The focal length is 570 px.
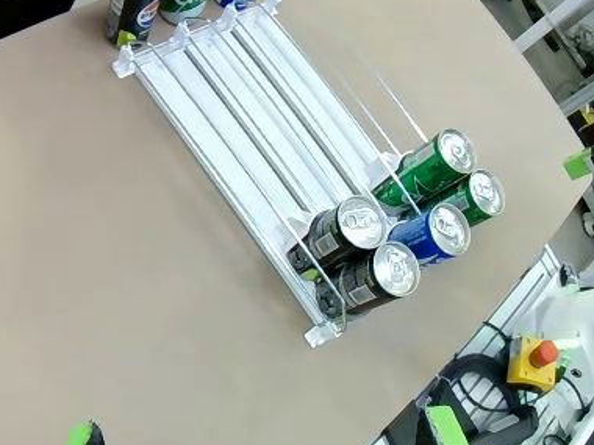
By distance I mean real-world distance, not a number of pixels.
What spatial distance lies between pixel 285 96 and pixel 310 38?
0.387ft

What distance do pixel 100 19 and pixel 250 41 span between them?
0.186m

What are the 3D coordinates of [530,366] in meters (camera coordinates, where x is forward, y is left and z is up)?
(0.835, -0.379, -0.219)

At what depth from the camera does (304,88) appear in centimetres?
69.4

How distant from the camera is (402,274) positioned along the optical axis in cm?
51.4

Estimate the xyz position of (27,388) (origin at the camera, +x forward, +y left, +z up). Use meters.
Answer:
(0.449, 0.239, -0.147)

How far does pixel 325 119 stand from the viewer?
2.270 ft

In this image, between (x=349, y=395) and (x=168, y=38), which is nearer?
(x=349, y=395)

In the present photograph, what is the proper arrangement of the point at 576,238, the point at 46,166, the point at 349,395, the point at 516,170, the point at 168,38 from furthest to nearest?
the point at 576,238
the point at 516,170
the point at 168,38
the point at 349,395
the point at 46,166

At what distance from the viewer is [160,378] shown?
50.7 centimetres

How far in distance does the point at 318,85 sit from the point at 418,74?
0.629 ft

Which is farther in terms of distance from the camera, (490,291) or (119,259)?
(490,291)

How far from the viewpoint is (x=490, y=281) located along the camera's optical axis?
73.9 centimetres

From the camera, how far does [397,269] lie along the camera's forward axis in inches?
20.21

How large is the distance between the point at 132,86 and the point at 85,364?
0.306 m

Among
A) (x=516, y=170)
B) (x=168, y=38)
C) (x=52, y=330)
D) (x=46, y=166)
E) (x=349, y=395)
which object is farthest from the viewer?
(x=516, y=170)

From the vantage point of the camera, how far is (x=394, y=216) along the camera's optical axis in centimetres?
66.9

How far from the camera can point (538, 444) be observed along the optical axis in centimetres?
87.7

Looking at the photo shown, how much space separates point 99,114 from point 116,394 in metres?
0.290

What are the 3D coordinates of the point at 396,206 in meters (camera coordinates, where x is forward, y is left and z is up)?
(0.656, -0.116, 0.019)

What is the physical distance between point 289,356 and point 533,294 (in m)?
0.613

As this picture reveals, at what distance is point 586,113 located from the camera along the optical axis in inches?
87.34

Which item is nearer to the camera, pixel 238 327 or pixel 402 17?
pixel 238 327
